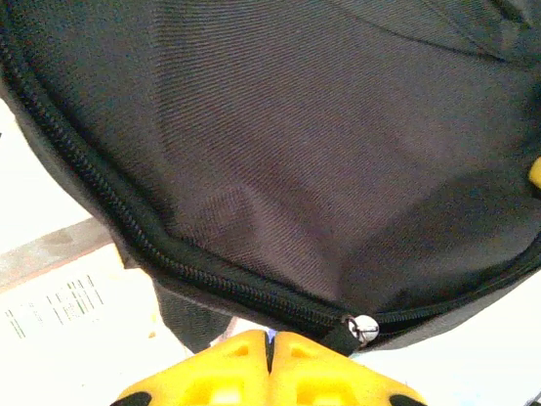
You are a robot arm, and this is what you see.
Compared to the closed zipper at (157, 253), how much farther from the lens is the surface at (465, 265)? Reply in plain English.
60 mm behind.
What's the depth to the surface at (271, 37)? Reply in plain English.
177 mm or so.
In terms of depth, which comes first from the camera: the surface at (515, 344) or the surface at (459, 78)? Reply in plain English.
The surface at (459, 78) is closer.
